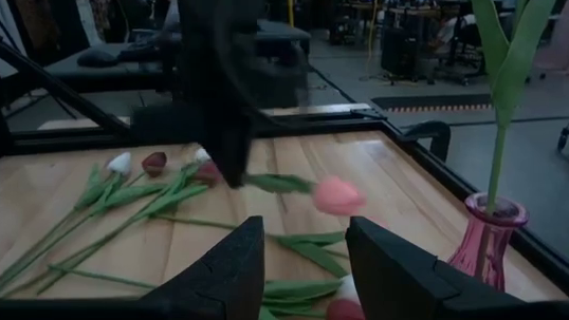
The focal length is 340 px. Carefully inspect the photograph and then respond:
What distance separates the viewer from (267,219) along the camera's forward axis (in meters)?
0.430

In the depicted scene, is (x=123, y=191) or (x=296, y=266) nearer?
(x=296, y=266)

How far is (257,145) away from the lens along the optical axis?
0.634 m

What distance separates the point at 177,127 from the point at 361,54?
5368 mm

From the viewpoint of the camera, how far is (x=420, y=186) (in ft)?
1.652

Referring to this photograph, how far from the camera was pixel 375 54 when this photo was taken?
16.782 feet

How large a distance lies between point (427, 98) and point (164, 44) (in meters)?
3.175

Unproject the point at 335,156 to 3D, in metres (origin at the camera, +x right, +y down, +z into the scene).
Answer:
(0.087, -0.005, 0.590)

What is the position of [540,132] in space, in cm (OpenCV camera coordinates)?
(205.3, -21.9, 277.1)

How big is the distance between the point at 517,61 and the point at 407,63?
4477 millimetres

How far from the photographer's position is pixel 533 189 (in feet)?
6.599

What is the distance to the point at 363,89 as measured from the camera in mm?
3867

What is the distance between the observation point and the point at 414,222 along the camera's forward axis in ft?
1.394

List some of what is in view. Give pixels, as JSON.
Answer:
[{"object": "pink tulip", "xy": [337, 195]}]

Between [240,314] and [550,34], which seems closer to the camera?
[240,314]

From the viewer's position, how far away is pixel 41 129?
661 millimetres

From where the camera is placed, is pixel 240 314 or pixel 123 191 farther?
pixel 123 191

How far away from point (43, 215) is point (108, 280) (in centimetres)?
17.2
